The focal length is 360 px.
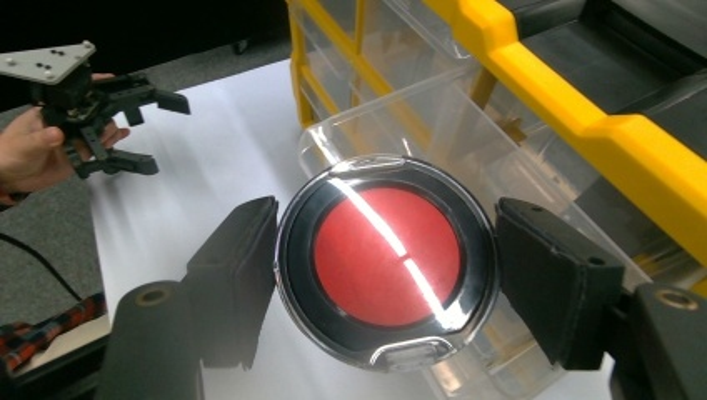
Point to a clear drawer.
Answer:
(467,125)

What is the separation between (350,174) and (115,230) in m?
0.439

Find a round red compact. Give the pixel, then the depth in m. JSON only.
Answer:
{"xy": [384, 257], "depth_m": 0.096}

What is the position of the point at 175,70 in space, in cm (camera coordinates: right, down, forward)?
(-72.7, -52.9, 148.2)

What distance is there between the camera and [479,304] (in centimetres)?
9.3

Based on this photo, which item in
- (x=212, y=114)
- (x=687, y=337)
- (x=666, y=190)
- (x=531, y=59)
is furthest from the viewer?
(x=212, y=114)

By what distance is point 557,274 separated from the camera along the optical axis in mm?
74

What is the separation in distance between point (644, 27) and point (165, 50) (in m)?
1.566

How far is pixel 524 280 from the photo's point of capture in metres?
0.086

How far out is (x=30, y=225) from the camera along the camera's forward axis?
1.145 m

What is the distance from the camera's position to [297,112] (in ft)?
1.650

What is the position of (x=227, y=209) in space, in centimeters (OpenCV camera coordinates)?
(-15.8, 1.3, 45.7)

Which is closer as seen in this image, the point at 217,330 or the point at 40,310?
the point at 217,330

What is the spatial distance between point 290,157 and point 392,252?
0.426 meters

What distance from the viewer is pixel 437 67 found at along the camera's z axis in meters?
0.204

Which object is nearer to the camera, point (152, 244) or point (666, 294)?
point (666, 294)

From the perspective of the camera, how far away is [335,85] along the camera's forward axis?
37.1cm

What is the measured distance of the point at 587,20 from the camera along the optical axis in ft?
0.563

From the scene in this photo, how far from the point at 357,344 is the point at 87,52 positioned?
40.9 cm
